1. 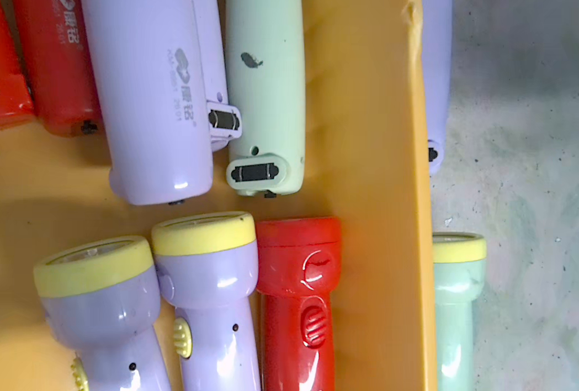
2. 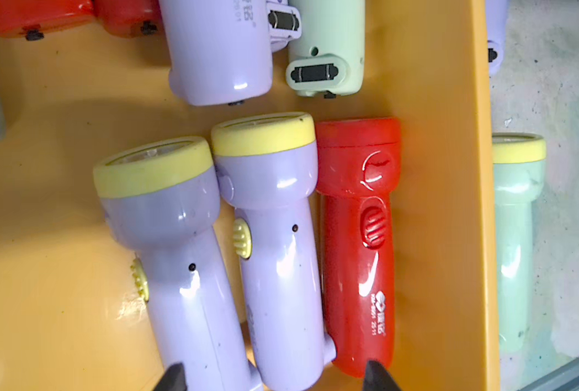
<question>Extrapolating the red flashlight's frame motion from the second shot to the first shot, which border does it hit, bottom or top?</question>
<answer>bottom</answer>
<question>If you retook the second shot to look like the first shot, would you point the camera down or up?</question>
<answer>up</answer>
